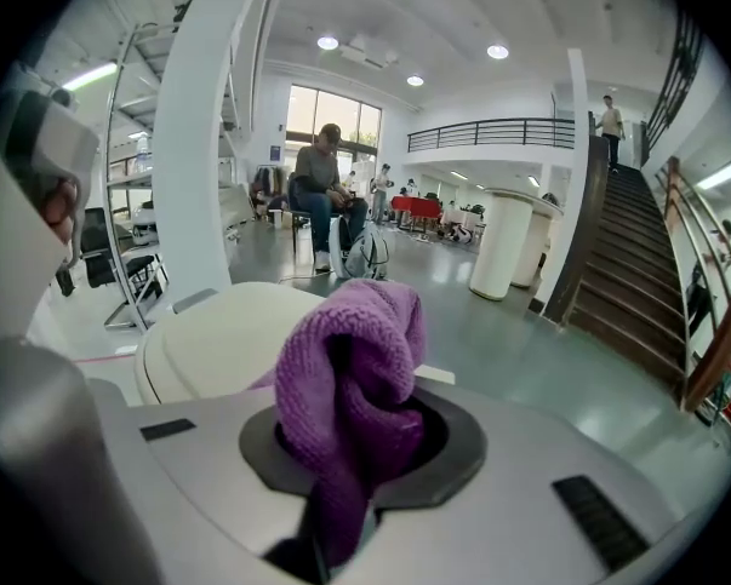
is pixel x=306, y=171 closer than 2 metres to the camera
Yep
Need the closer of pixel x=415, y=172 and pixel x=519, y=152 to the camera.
pixel x=519, y=152
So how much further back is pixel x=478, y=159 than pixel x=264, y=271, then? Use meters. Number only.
2.76
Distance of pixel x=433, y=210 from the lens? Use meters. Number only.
3.45
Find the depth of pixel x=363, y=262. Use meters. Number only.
1.19
